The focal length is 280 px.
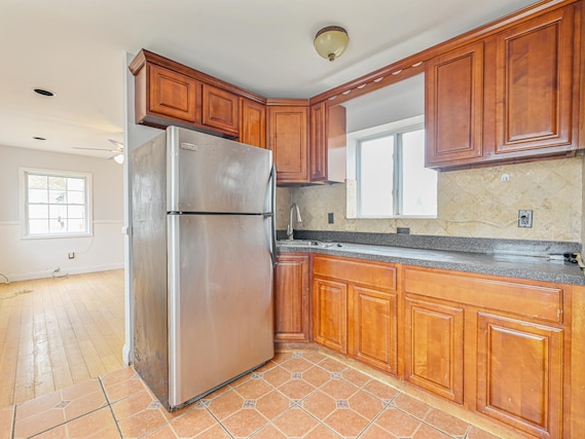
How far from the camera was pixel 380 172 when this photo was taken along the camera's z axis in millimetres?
2826

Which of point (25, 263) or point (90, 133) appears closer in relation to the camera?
point (90, 133)

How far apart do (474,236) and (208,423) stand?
2.08m

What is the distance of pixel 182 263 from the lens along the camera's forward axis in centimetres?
167

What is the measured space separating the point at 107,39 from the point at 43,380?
242cm

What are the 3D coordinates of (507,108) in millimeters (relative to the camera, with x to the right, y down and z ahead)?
(1264, -652, 1633)

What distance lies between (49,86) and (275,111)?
216 cm

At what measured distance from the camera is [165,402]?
67.4 inches

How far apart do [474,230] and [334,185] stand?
136 cm

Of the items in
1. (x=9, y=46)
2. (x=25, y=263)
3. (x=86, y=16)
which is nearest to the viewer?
(x=86, y=16)

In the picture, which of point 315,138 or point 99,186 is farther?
point 99,186

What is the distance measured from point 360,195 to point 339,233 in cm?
46

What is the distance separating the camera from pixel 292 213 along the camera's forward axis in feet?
10.7

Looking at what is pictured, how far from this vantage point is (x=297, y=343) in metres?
2.38

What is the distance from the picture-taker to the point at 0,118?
3.66m

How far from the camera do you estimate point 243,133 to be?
2618 mm

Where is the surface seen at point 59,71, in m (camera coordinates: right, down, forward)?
(-1.98, -1.26, 2.49)

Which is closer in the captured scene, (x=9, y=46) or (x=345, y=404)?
(x=345, y=404)

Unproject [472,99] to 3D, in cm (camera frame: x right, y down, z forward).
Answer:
(113, -76, 175)

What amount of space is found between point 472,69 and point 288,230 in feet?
6.98

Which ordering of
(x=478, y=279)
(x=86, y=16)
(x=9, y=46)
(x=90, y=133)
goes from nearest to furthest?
(x=478, y=279) → (x=86, y=16) → (x=9, y=46) → (x=90, y=133)

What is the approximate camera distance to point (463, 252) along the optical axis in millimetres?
2008

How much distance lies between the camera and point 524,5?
1.60 m
